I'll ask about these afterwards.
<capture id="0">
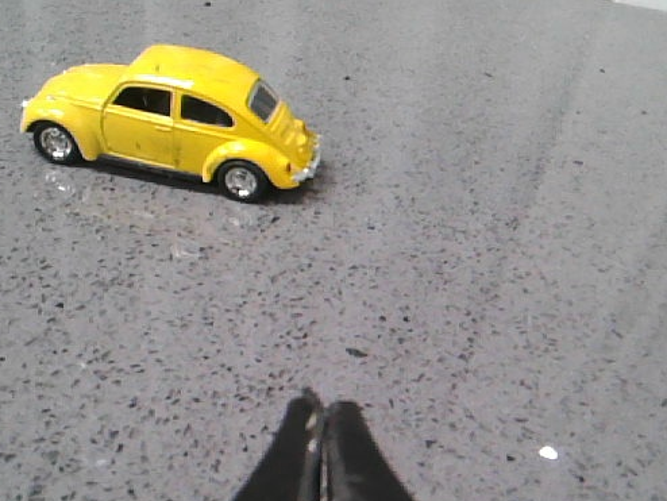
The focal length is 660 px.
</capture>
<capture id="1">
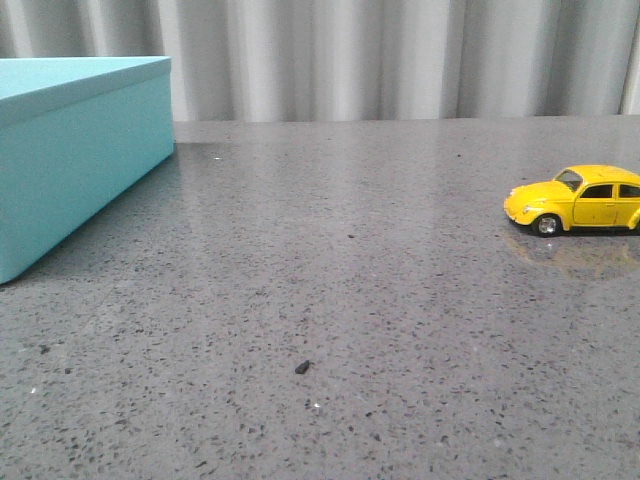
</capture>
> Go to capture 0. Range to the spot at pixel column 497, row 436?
about 173 millimeters
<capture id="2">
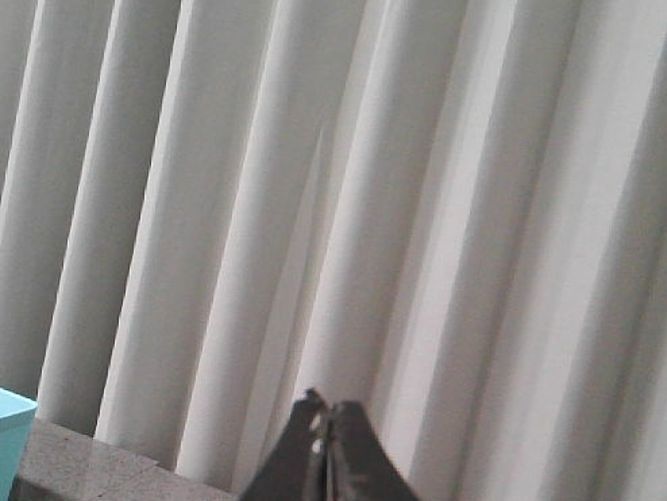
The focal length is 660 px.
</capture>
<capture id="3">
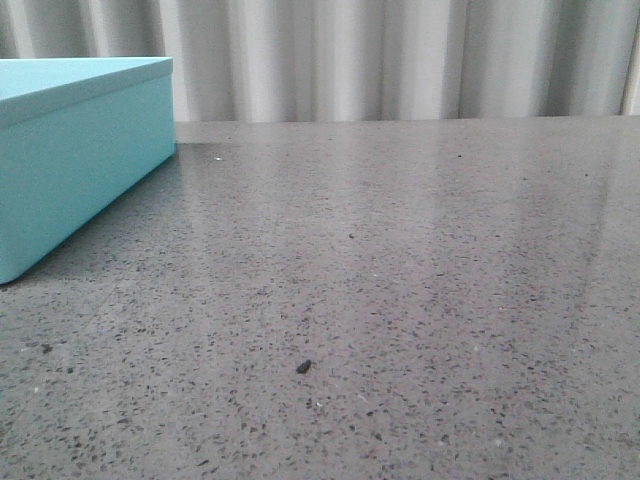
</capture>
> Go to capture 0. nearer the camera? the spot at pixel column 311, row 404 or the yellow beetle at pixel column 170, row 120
the spot at pixel column 311, row 404
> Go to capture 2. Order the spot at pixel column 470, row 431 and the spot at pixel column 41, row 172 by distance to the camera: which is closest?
the spot at pixel column 470, row 431
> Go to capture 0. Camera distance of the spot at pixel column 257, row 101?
about 239 millimeters
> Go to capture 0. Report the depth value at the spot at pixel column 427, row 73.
about 380 millimeters
